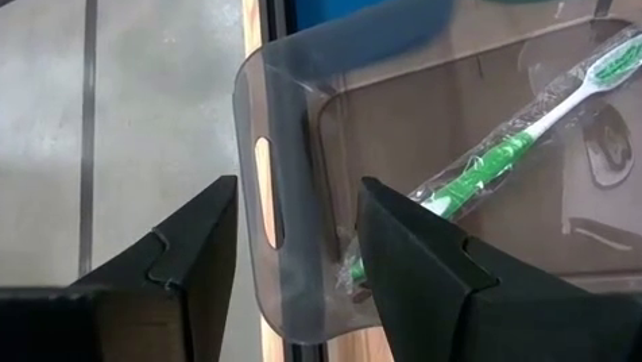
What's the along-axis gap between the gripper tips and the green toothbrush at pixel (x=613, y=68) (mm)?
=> 101 mm.
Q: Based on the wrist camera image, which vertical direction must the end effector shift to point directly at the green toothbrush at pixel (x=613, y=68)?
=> Up.
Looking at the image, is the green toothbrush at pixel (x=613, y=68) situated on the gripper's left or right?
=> Right.
